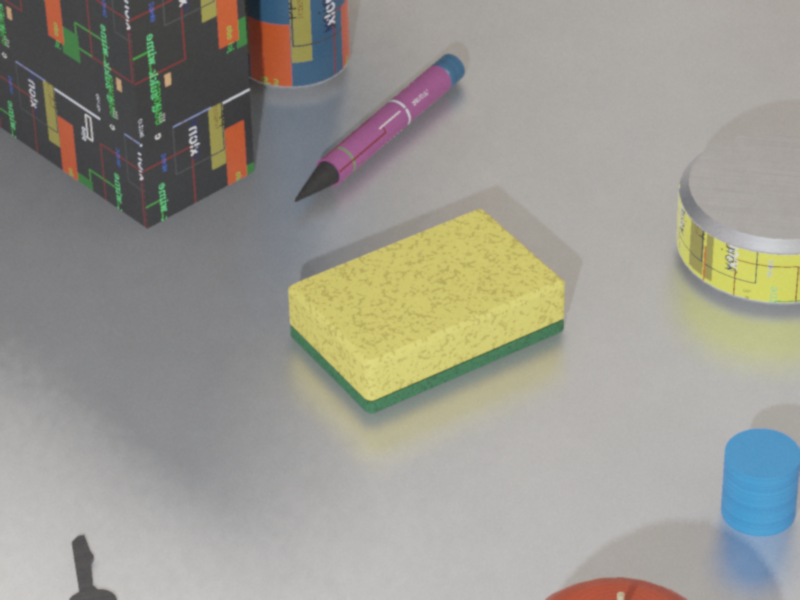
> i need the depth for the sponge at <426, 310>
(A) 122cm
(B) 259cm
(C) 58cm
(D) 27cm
A
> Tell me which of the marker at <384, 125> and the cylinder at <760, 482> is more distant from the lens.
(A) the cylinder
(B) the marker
B
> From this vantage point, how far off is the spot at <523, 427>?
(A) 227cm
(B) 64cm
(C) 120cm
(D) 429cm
C
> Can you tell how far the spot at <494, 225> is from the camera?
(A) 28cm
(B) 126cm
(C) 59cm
B
